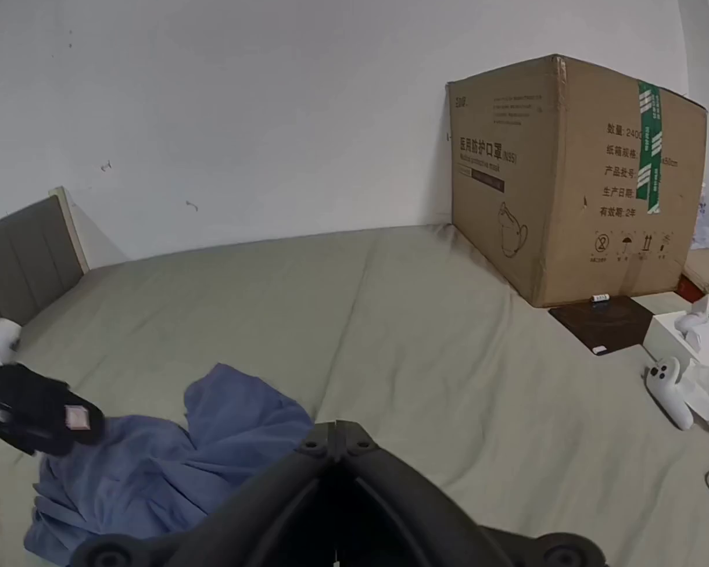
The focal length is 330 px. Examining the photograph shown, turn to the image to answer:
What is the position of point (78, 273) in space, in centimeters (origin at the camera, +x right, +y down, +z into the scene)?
(-113.6, -4.6, 104.3)

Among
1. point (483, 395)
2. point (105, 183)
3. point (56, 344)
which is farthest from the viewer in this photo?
point (105, 183)

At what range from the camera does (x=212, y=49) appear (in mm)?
844

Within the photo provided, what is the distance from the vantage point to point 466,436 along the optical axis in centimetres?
37.7

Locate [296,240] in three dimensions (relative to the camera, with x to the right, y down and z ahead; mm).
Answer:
(-193, -144, 1090)

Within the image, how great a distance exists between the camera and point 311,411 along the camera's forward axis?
0.43 m

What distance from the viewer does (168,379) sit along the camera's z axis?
1.634ft

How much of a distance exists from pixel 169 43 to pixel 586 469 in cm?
147.1

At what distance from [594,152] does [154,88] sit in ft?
4.18

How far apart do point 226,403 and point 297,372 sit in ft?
0.41

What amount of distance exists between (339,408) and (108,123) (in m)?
1.25

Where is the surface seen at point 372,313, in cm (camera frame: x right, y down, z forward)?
(3.5, 6.0, 64.8)

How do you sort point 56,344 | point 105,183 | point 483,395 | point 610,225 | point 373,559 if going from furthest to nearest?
point 105,183 → point 56,344 → point 610,225 → point 483,395 → point 373,559

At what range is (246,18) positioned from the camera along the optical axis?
0.81 m

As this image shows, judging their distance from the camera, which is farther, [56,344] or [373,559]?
[56,344]

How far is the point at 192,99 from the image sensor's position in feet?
2.99

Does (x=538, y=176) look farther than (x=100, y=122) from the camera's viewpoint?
No

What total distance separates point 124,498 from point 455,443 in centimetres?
42.2

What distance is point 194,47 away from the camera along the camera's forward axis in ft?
2.72

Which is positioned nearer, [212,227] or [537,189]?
[537,189]

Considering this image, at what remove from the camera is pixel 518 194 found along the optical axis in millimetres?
663

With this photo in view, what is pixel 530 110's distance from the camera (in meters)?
0.55

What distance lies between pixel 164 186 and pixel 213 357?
811mm
